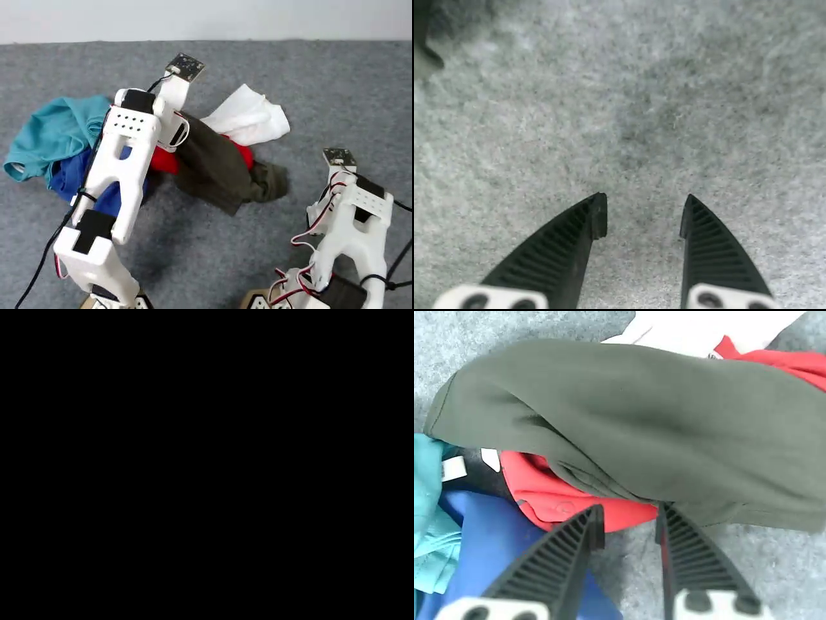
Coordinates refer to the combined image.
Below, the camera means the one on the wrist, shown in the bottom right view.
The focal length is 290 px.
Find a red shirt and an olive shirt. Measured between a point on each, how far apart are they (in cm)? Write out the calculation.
Red shirt: at (568, 497), depth ≈ 14.8 cm
Olive shirt: at (658, 433), depth ≈ 14.3 cm
Gap in the image plane ≈ 5.5 cm
Depth gap = 14.8 - 14.3 = 0.5 cm
Distance = sqrt(gap in the image plane^2 + depth gap^2) = sqrt(5.5^2 + 0.5^2) = 5.5 cm
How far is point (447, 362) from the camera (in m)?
0.20
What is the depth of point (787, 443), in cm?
14.7
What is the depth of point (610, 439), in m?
0.14
